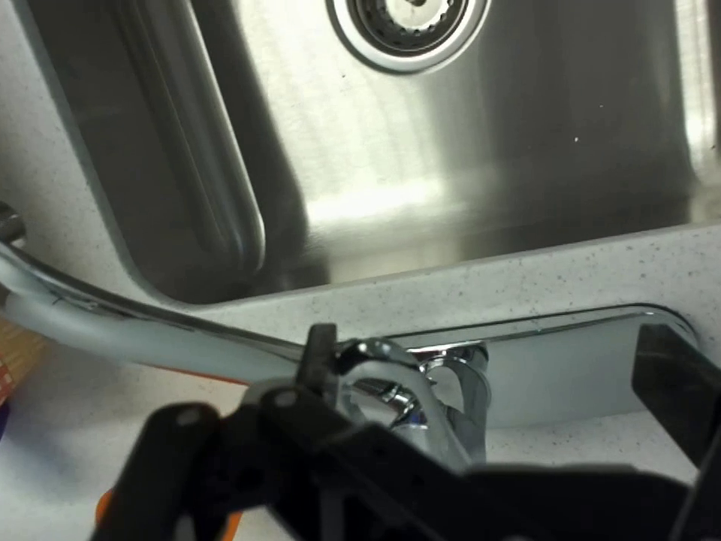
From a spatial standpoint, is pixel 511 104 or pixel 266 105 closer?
pixel 511 104

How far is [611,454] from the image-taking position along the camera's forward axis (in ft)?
1.022

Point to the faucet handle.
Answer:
(416, 385)

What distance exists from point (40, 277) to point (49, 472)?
0.319 m

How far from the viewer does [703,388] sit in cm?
12.4

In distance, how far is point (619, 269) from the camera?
273 mm

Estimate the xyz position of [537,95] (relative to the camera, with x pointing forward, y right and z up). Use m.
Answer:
(0.394, 0.128, 0.127)

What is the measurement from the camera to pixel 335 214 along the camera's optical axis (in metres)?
0.458

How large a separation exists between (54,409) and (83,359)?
5.7 centimetres

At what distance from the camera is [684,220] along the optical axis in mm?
335

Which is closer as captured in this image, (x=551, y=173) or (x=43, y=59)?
(x=43, y=59)

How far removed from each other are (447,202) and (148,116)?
0.230 metres

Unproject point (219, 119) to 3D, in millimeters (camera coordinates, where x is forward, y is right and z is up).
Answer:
(442, -111, 120)

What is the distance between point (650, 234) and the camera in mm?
266

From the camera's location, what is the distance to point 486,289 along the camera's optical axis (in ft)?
0.964

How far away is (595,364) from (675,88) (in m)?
0.206

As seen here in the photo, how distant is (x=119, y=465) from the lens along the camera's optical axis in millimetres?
412

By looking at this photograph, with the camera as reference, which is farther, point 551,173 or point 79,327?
point 551,173
